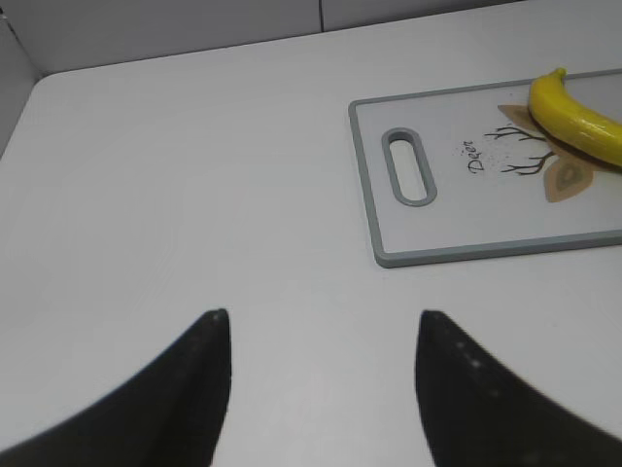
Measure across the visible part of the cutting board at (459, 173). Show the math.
Physical size ≈ 21.8 cm
Opposite edges: (361, 184), (591, 160)
Size in the image = √((591 − 361)² + (184 − 160)²) = 231 px
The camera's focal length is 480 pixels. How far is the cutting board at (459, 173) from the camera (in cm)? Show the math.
Depth = focal length × physical size / size in the image = 480 × 21.8 / 231 = 45.3 cm
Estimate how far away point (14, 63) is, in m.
0.61
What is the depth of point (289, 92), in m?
0.58
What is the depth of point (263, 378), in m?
0.36
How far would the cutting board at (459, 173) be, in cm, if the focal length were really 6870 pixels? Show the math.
Depth = focal length × physical size / size in the image = 6870 × 21.8 / 231 = 648.3 cm
